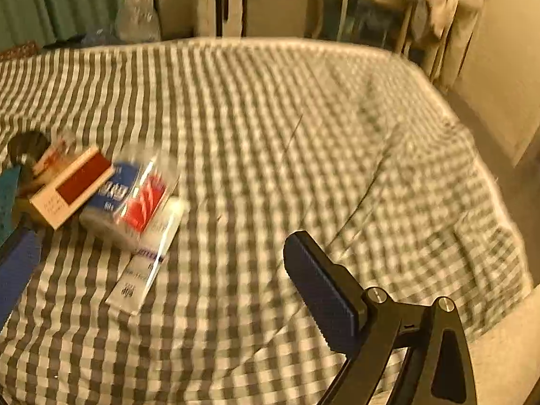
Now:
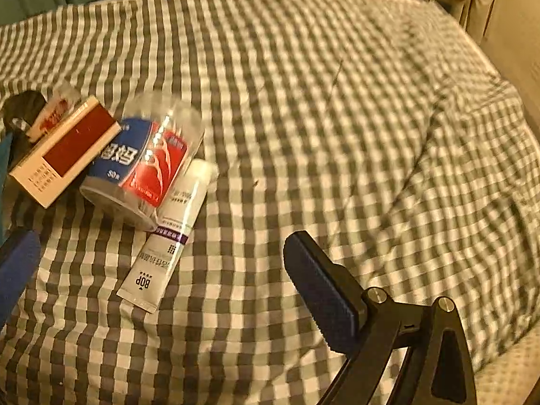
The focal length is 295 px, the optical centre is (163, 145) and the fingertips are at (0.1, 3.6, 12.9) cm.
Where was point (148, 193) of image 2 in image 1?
[135, 221]
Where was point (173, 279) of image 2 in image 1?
[151, 290]
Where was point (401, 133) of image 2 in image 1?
[349, 178]
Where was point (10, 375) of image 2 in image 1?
[11, 370]
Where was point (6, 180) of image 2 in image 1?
[13, 205]
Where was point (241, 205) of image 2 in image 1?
[207, 234]
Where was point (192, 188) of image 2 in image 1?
[168, 220]
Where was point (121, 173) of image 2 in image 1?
[115, 205]
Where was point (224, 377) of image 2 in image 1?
[192, 368]
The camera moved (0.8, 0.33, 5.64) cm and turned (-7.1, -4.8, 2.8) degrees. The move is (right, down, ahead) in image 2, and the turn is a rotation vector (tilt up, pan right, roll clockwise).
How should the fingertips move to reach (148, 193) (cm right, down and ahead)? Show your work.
Same point in image 1: (135, 221)
Lens distortion: too large to triangulate
Depth: about 17.8 cm
Right of the camera = (x - centre x) * depth / focal length = (148 - 163) * 17.8 / 295 = -0.9 cm
Down from the camera = (y - centre y) * depth / focal length = (193 - 145) * 17.8 / 295 = 2.9 cm
From the fingertips = (right, down, depth) - fingertips = (-0.9, 2.9, 17.8) - (0.1, 3.6, 12.9) = (-1.0, -0.7, 4.9) cm
Is that point where the fingertips would close? no
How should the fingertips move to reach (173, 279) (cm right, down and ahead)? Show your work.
Same point in image 1: (151, 290)
Lens distortion: too large to triangulate
Depth: about 18.0 cm
Right of the camera: about 0.6 cm
Down from the camera: about 8.8 cm
From the fingertips = (right, down, depth) - fingertips = (0.6, 8.8, 18.0) - (0.1, 3.6, 12.9) = (0.5, 5.2, 5.1) cm
Is that point where the fingertips would close? no
